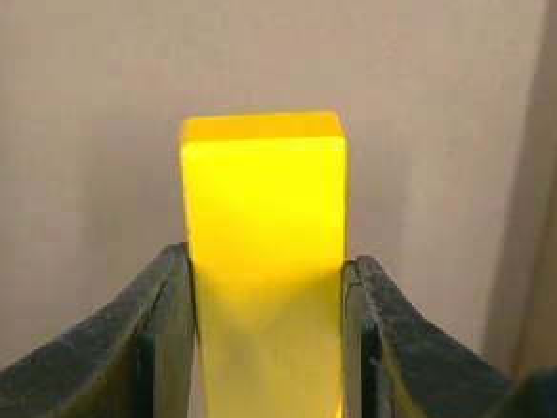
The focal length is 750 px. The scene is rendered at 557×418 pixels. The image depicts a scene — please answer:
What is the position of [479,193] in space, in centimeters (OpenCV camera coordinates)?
(5.9, -0.5, 21.9)

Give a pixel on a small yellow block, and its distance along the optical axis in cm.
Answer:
(262, 220), 13.4 cm

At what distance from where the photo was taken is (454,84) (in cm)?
20.9

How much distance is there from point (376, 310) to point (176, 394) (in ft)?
0.129

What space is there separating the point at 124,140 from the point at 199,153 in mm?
88

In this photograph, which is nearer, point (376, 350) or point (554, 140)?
point (376, 350)

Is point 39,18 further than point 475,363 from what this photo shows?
Yes

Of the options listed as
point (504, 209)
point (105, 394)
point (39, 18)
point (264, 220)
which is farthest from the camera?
point (504, 209)

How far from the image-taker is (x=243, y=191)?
5.17 inches

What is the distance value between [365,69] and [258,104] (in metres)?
0.031

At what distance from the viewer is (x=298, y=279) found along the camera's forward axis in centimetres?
14.1

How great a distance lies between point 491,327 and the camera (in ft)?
0.759

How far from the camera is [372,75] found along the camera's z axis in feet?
0.680

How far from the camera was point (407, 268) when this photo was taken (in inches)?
8.84

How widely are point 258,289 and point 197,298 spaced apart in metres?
0.012

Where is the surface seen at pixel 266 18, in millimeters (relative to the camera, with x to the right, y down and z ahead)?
(-3, -52, 202)

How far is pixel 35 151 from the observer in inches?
8.24

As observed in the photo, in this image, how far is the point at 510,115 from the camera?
0.213 meters
